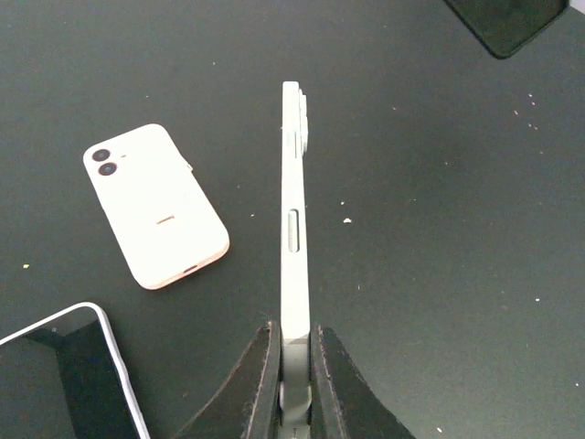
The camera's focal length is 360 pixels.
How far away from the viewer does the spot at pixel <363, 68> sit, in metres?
0.415 metres

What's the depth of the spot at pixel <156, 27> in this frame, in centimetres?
43.3 centimetres

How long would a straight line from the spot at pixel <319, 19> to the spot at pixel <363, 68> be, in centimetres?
10.7 centimetres

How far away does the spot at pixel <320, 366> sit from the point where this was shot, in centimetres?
7.1 centimetres

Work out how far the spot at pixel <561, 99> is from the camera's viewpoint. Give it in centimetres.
40.8 centimetres

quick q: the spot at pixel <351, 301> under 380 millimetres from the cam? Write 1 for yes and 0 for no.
1

